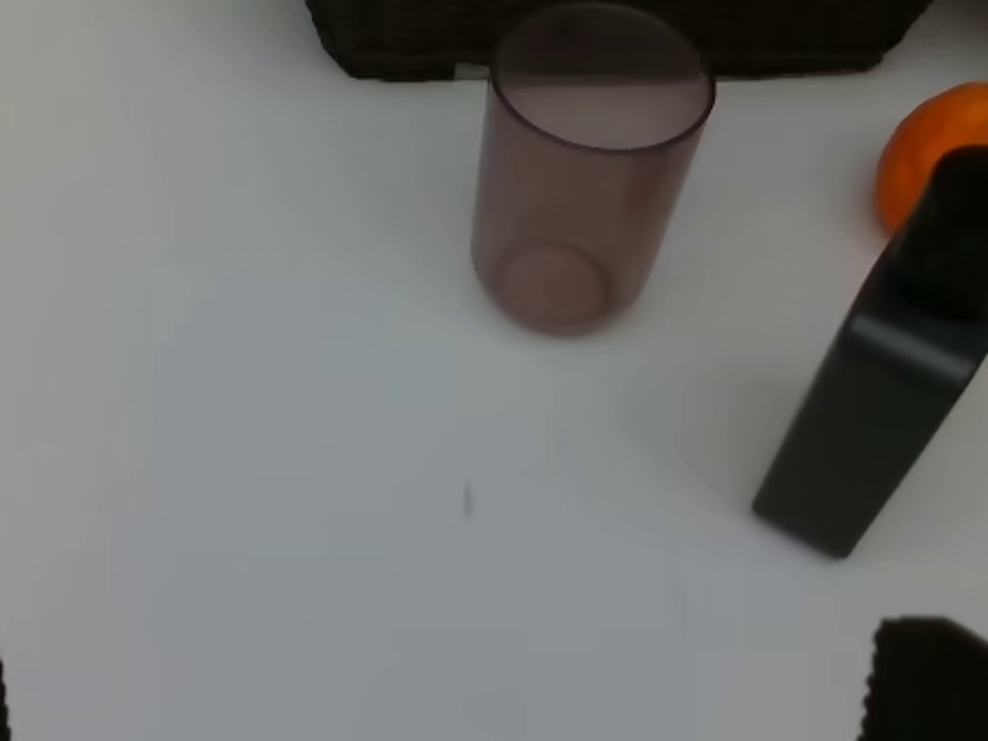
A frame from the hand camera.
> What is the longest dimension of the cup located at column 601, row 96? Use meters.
0.110 meters.
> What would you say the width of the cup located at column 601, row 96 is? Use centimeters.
6.3 centimeters.
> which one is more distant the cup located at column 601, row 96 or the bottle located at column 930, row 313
The cup.
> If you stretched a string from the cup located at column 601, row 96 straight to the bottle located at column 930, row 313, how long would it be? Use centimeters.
12.3 centimeters.
